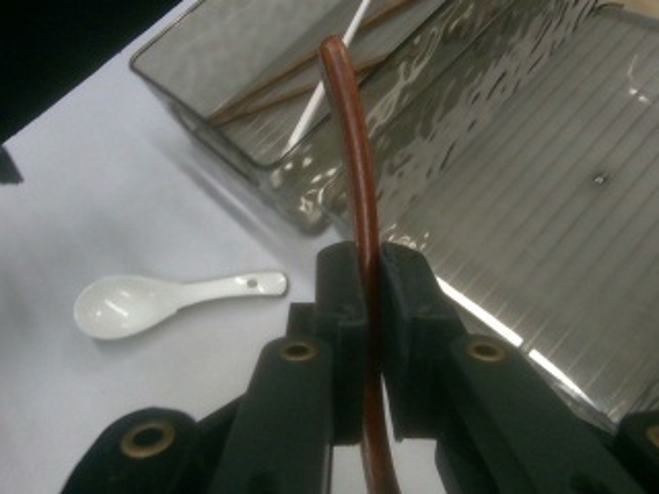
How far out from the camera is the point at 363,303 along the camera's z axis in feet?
0.26

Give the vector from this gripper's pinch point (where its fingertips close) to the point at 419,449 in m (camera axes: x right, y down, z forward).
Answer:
(0.035, 0.091, 0.103)

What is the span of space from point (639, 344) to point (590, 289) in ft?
0.11

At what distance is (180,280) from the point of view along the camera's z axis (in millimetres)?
294

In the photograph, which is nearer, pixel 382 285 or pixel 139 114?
pixel 382 285

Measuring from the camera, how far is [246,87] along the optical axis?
0.36 m

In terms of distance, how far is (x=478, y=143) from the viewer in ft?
0.93

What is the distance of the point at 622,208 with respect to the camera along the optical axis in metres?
0.24

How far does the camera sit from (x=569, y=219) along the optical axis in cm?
24.5

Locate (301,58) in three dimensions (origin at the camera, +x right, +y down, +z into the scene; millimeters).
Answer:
(-22, -149, 353)

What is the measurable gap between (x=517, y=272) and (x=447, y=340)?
0.18 metres

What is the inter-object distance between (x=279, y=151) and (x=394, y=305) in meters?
0.26

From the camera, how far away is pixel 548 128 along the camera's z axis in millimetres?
274

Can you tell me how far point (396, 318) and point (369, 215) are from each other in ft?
0.08

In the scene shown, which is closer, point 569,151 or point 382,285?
point 382,285

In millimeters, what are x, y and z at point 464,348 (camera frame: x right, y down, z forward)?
(21, 16, 70)

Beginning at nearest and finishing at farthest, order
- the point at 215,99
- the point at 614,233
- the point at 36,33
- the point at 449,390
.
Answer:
the point at 449,390
the point at 614,233
the point at 215,99
the point at 36,33

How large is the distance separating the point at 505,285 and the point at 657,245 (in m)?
0.08

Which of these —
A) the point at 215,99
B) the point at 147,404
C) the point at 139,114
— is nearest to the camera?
the point at 147,404

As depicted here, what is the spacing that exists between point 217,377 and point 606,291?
0.701 feet

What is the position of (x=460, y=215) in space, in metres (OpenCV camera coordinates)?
(0.077, -0.019, 0.263)

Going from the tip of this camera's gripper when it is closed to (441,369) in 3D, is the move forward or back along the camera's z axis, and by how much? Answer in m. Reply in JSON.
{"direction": "back", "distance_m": 0.040}

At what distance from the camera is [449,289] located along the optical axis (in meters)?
0.24

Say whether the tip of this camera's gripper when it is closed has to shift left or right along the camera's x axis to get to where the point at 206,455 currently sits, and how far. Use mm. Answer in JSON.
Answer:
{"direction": "left", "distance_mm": 24}

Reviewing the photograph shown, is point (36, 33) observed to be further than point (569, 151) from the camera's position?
Yes

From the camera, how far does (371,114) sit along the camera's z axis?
0.786 ft

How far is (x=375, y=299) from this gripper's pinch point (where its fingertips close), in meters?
0.02
